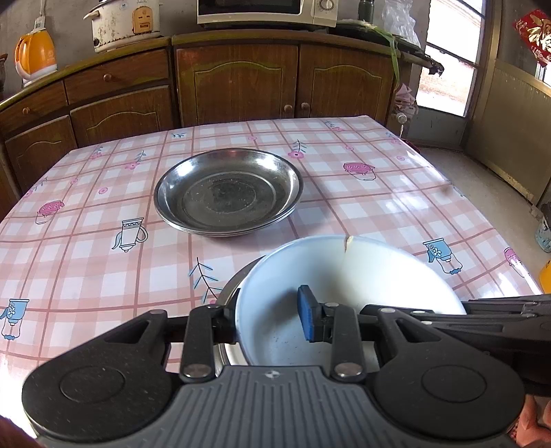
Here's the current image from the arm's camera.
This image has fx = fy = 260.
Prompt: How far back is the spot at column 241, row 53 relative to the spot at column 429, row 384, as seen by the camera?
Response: Roughly 22.1 inches farther from the camera.

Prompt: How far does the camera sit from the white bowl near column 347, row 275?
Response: 6.5 inches from the camera.

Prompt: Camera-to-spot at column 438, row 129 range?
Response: 64.6 inches from the camera.

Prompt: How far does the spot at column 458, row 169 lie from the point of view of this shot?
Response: The camera is 58.3 inches from the spot at column 458, row 169.

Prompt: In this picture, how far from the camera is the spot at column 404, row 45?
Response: Looks like 26.0 inches.

